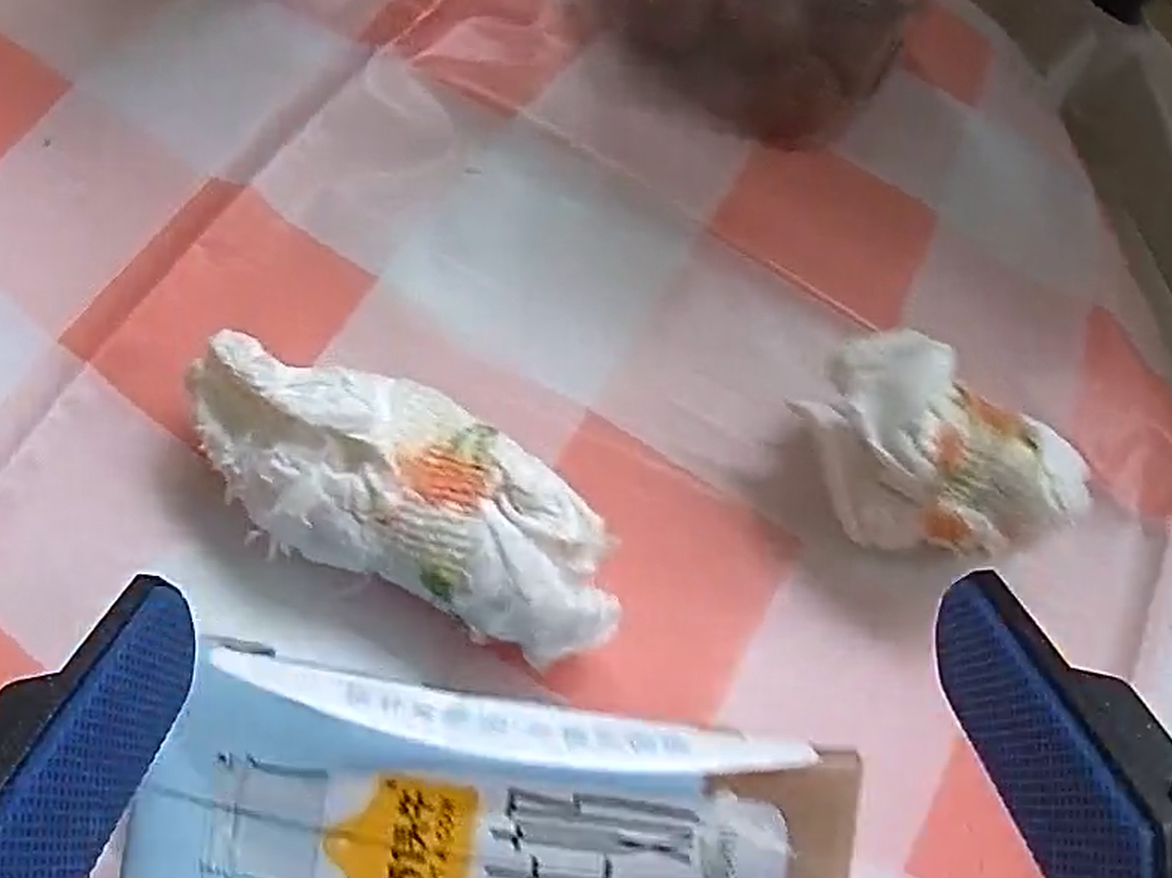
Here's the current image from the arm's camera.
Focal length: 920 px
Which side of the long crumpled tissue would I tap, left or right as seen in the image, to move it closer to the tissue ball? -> left
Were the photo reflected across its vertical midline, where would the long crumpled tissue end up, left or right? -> right
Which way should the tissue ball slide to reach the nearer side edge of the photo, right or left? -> right
